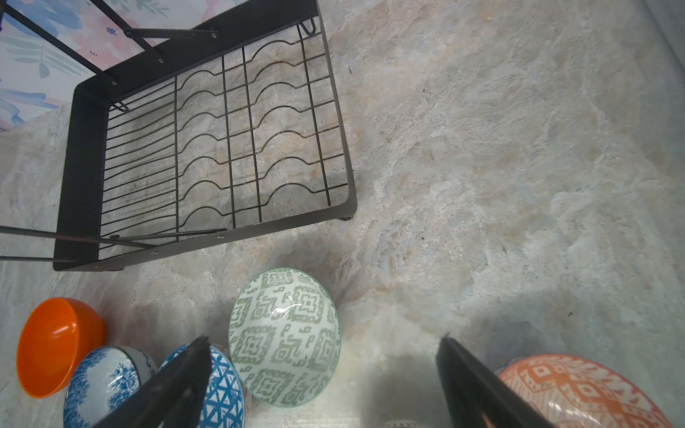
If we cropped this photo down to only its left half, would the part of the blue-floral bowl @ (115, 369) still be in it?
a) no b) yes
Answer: b
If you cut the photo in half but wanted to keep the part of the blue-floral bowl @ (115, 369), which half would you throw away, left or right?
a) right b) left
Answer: a
